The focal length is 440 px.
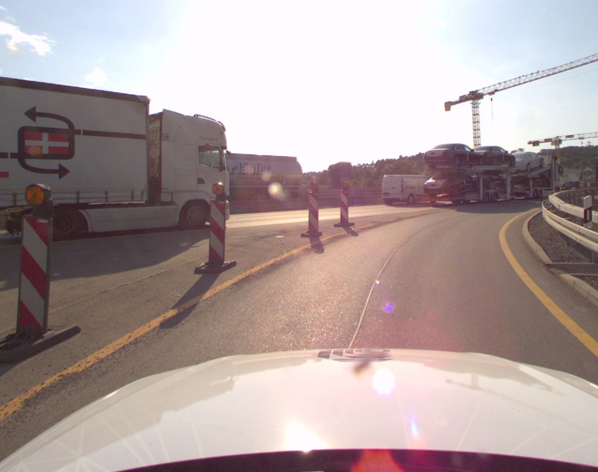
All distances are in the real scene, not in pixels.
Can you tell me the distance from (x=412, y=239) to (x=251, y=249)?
4090mm

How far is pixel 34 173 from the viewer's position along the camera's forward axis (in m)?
11.9

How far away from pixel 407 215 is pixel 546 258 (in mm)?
11552

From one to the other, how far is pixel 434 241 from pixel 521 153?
27.8m

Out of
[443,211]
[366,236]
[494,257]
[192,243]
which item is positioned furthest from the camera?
[443,211]

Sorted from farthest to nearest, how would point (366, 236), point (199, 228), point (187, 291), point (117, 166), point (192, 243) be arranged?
point (199, 228) → point (117, 166) → point (366, 236) → point (192, 243) → point (187, 291)

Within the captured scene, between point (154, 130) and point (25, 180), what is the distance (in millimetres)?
3506

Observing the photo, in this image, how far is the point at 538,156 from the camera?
113ft

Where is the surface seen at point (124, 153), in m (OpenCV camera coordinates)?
(-4.82, -2.33, 12.92)

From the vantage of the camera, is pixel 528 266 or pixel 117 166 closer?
pixel 528 266

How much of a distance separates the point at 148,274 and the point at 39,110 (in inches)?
263

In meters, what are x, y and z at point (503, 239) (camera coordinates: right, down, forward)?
(5.20, 0.11, 10.72)

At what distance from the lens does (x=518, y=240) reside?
34.5 feet

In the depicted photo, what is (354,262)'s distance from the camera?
826 cm

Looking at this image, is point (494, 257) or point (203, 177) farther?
point (203, 177)

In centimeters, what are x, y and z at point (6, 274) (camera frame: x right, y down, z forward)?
(-466, 56, 787)

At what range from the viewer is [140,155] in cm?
1344

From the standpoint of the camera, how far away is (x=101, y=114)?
1259 centimetres

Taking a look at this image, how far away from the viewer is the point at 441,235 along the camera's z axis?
11.8 m

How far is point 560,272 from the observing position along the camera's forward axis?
294 inches

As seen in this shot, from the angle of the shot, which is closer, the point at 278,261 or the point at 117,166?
the point at 278,261

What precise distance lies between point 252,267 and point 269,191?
2156 cm

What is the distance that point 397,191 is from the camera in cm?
2807
